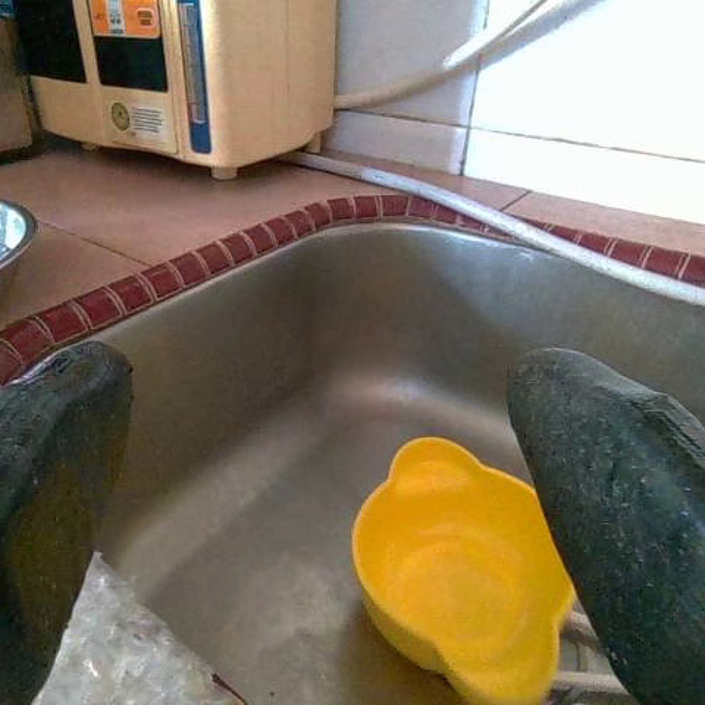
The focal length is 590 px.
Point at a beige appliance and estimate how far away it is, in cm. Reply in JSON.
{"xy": [218, 84], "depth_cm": 36.3}
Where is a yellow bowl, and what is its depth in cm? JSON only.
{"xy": [469, 591], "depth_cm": 29.6}
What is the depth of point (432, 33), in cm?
42.0
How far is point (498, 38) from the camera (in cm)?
39.0
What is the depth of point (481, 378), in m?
0.40
